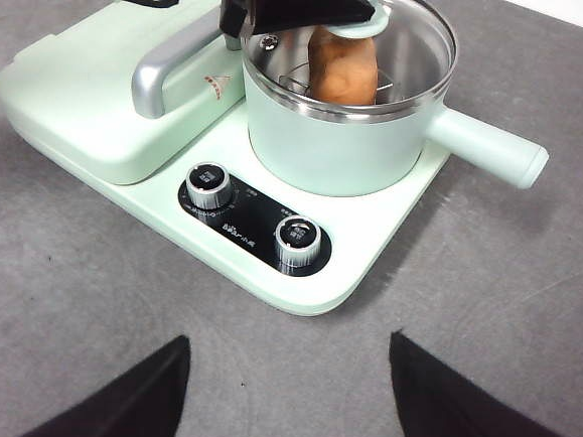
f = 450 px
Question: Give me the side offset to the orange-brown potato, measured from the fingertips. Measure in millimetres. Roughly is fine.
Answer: right: 38

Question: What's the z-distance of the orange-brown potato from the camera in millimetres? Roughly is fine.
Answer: 329

